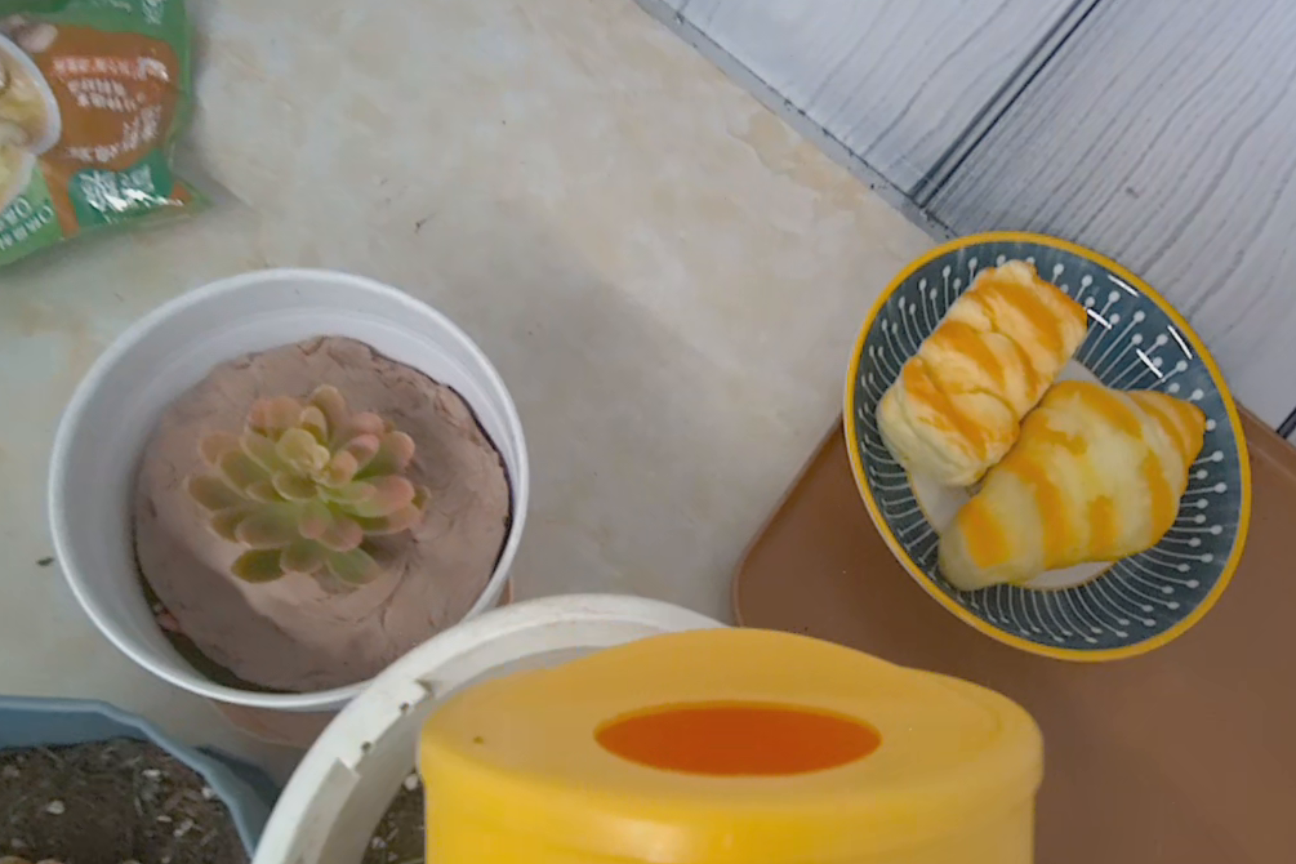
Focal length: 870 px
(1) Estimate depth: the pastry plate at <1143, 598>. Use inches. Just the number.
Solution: 14.5
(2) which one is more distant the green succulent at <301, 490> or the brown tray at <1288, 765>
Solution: brown tray
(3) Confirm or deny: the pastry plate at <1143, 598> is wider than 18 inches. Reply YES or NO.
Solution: NO
